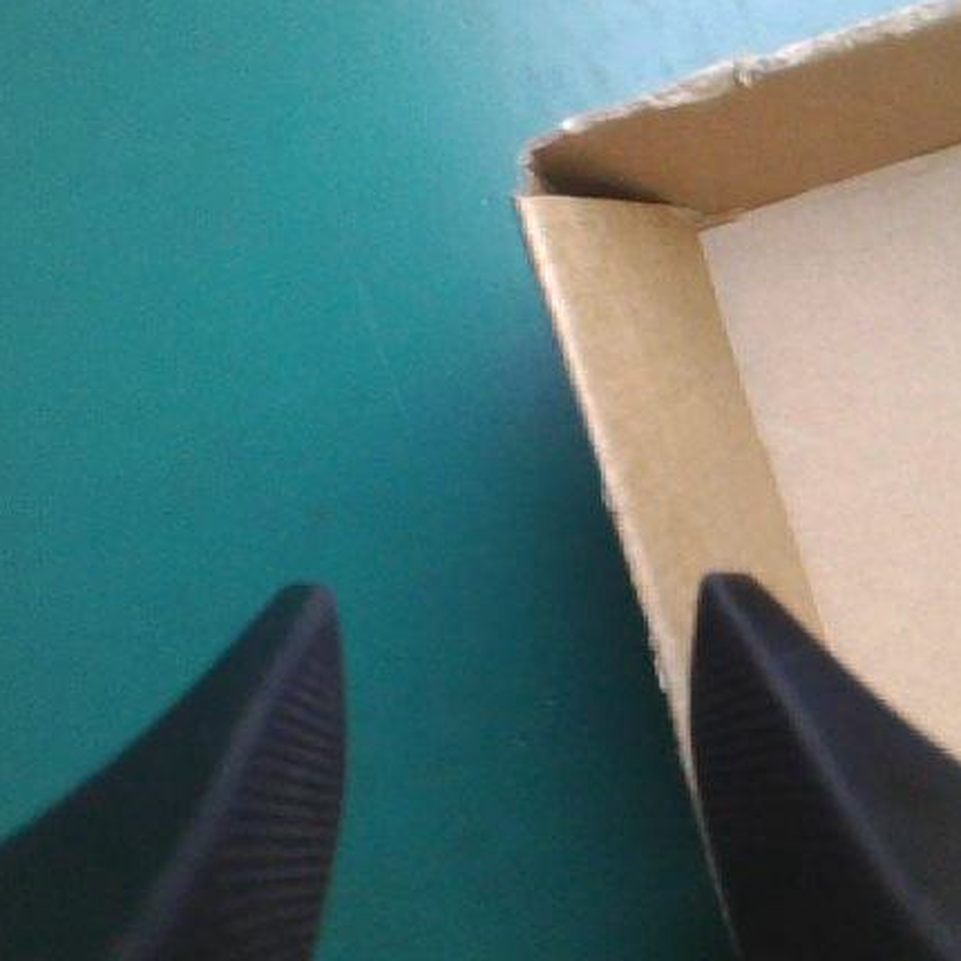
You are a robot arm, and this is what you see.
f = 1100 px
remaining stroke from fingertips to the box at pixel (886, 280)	15cm
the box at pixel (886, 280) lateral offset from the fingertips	9cm to the right
